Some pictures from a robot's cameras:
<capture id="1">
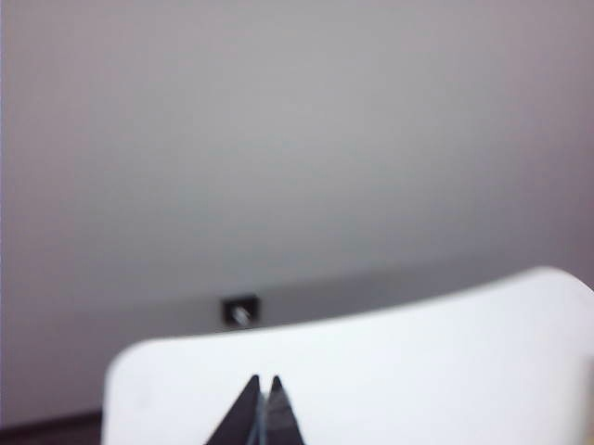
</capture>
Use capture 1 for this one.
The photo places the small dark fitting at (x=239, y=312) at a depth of 98.3 cm.
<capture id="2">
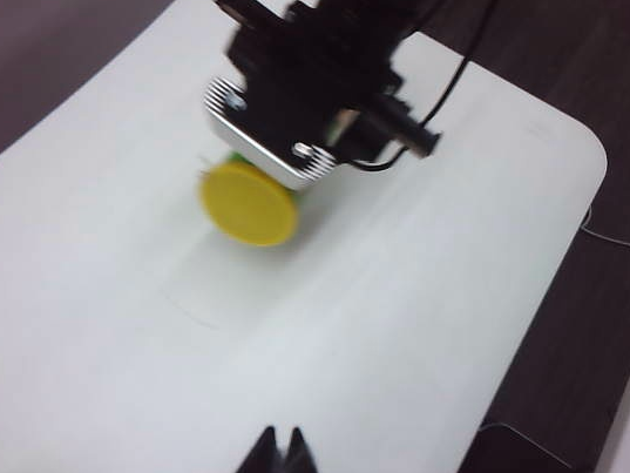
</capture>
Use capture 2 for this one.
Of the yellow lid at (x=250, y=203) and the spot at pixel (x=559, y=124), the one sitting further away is the spot at pixel (x=559, y=124).
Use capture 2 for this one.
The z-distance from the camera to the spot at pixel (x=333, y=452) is 36.8 cm.
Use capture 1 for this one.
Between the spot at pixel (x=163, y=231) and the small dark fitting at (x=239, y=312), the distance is 28.6 cm.
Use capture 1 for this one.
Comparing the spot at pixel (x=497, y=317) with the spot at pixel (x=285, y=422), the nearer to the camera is the spot at pixel (x=285, y=422).
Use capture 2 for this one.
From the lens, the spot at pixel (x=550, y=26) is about 153.3 cm away.
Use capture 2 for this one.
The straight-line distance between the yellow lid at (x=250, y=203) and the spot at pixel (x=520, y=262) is 24.3 cm.
